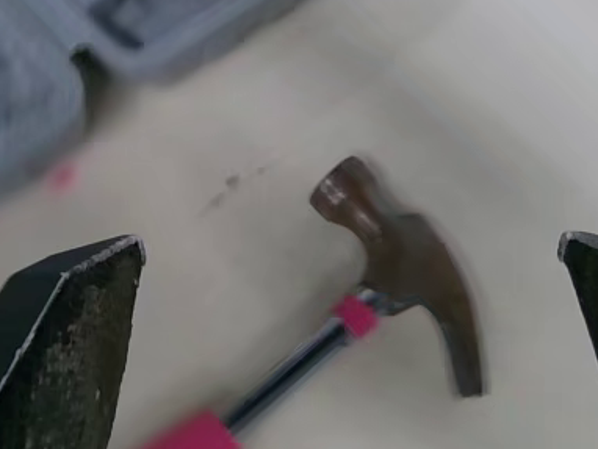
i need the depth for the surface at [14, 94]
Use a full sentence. The surface at [14, 94] sits 17.1 cm from the camera.
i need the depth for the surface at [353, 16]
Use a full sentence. The surface at [353, 16] sits 20.4 cm from the camera.
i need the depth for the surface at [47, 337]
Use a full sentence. The surface at [47, 337] sits 6.5 cm from the camera.
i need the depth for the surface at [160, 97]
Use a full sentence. The surface at [160, 97] sits 18.6 cm from the camera.
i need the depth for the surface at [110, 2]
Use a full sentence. The surface at [110, 2] sits 18.4 cm from the camera.
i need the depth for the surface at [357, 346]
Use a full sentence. The surface at [357, 346] sits 16.9 cm from the camera.
